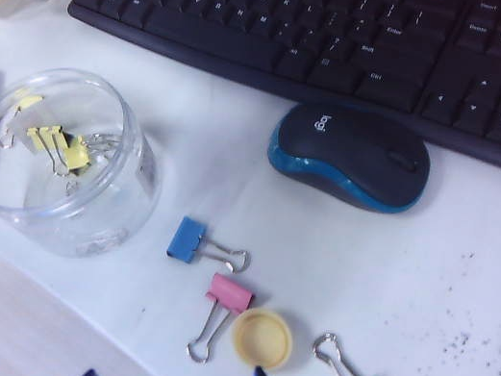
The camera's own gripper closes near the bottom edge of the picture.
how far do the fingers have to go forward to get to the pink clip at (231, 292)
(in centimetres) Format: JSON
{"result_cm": 12.5}

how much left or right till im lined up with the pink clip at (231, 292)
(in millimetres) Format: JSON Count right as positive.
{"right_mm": 13}

